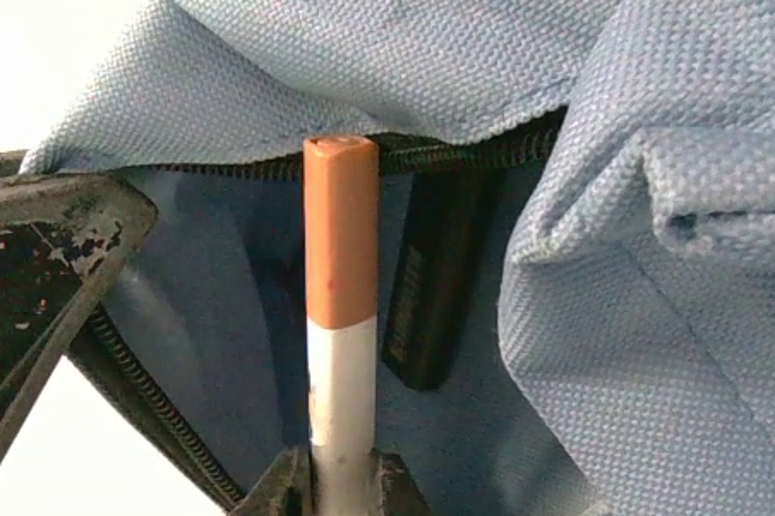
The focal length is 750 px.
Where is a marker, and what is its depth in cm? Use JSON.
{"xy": [340, 158], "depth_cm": 10.9}
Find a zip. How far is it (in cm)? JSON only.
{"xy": [148, 403], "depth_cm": 15.1}
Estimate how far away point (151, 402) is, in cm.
15.1
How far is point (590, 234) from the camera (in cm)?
8.1
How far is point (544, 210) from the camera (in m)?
0.084
